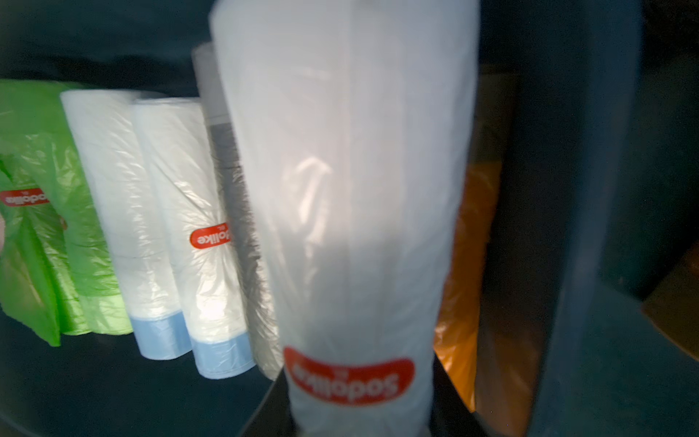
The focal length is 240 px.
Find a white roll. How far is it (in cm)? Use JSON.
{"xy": [168, 120], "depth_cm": 10.9}
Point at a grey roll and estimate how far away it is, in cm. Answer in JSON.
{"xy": [263, 330], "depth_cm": 12.6}
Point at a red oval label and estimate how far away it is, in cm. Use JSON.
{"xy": [207, 237], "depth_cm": 12.2}
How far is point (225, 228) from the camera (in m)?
0.125
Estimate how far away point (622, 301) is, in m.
0.128
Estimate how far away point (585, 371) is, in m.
0.144
